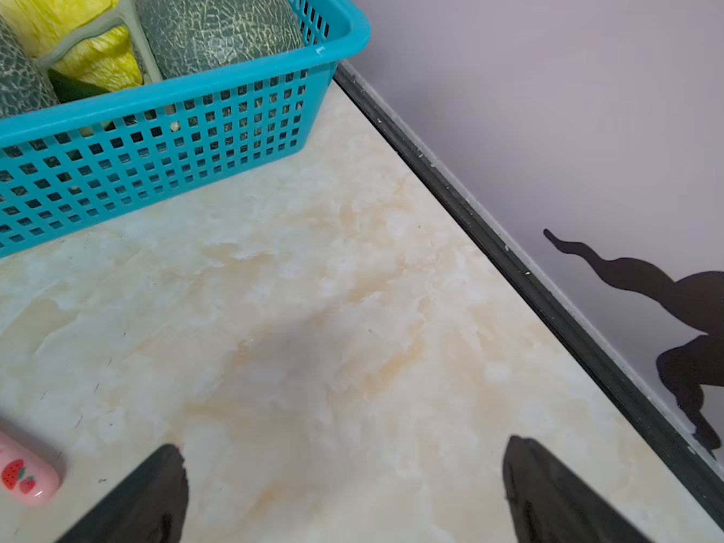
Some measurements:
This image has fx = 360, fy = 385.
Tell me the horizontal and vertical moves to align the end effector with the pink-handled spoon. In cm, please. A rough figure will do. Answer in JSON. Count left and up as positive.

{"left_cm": 16, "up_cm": -7}

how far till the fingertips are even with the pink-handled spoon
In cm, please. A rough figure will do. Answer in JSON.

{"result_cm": 5}

